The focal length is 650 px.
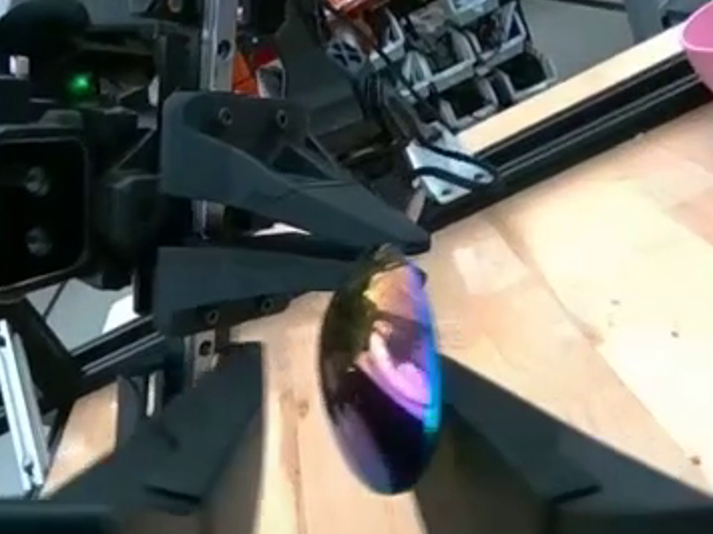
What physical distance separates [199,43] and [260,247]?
2.73 inches

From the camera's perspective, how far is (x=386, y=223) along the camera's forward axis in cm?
18.0

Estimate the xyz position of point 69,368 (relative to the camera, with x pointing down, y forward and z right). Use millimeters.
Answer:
(98, 596, -277)

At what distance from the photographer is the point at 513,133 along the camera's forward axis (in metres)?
0.67

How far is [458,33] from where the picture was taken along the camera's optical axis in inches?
82.26

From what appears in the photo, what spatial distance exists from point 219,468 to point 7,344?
1.883 ft

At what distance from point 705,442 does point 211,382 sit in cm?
29.6

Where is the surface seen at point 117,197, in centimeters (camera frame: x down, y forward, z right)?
(-2.1, 19.1, -7.4)

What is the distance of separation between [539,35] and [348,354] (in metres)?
3.66

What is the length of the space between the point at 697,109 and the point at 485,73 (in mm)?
1650

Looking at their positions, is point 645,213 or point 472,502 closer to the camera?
point 472,502

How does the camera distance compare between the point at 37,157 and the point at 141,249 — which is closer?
the point at 37,157

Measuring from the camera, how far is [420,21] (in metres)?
2.09

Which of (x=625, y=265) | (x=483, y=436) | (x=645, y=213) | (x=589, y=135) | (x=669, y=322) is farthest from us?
(x=589, y=135)

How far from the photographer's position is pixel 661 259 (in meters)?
0.43

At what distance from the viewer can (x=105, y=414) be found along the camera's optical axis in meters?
0.56

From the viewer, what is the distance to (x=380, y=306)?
87 mm

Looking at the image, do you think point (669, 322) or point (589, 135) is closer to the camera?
point (669, 322)

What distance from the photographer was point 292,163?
20.6 cm

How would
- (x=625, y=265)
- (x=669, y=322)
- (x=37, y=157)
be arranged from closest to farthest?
1. (x=37, y=157)
2. (x=669, y=322)
3. (x=625, y=265)

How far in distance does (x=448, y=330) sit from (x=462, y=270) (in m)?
0.07

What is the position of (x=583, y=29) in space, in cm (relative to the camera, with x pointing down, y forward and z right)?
(-113.0, 323.0, 105.6)

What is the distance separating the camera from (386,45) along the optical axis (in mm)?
2081
